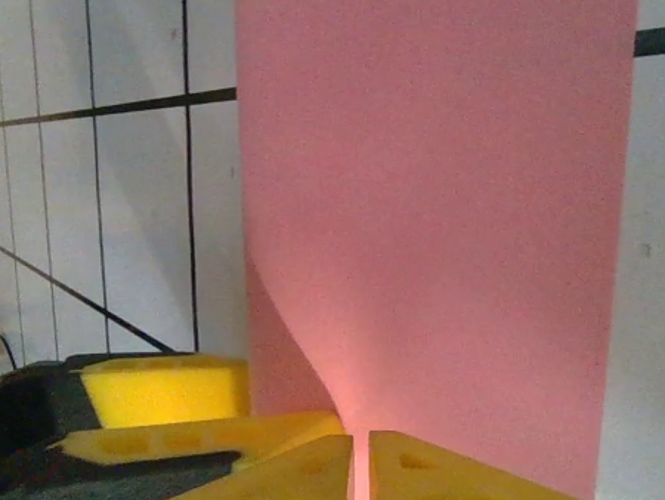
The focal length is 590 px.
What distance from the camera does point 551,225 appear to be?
10.5cm

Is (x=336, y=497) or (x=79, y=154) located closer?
(x=336, y=497)

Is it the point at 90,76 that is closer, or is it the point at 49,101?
the point at 90,76

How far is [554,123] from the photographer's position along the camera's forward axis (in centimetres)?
10.2

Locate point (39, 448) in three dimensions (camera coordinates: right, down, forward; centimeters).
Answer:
(-6.3, 4.3, 12.6)

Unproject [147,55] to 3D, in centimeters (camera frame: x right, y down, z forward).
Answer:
(-7.3, -7.6, 22.9)

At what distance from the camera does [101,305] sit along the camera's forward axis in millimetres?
306

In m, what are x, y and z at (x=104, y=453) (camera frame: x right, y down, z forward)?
(-0.046, 0.041, 0.119)

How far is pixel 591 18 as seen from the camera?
0.095m

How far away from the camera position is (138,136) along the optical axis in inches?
9.63

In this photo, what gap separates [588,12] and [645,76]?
0.015 metres

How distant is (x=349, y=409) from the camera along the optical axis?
155mm

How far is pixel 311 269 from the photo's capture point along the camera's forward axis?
161mm

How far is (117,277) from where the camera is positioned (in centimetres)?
28.1

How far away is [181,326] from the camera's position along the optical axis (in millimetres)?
232

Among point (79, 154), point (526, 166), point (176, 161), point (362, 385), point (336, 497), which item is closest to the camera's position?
point (336, 497)

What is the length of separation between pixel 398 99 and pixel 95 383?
11.6 cm

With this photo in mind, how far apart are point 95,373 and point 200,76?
4.00 inches

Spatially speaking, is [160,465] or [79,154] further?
[79,154]

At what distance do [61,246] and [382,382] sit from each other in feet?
0.899

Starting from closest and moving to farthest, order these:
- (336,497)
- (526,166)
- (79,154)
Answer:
(336,497), (526,166), (79,154)

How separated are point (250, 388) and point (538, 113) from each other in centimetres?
12.3

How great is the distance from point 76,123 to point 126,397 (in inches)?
7.39
